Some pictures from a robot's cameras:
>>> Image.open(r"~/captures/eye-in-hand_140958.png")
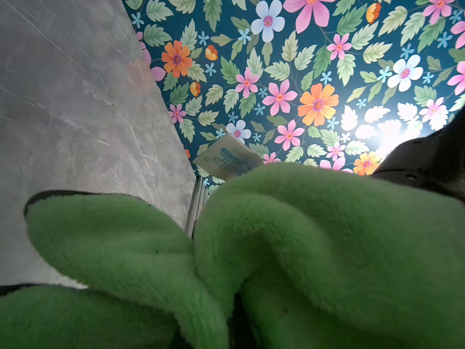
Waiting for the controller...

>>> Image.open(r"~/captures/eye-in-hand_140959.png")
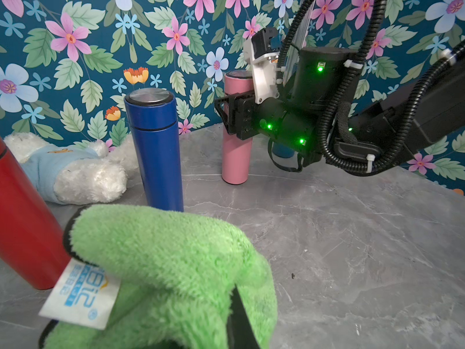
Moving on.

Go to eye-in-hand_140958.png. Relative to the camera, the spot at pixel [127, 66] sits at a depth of 16.1 in.
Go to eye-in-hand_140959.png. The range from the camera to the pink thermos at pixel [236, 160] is 16.8 in.
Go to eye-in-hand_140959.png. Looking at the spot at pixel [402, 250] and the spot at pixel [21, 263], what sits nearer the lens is the spot at pixel [21, 263].
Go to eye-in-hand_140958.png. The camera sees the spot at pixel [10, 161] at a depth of 5.9 in.
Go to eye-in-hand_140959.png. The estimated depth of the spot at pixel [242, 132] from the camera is 13.2 in.
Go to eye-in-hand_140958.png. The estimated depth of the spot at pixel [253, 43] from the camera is 20.9 in.
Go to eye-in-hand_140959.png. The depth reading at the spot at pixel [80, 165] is 12.0 in.
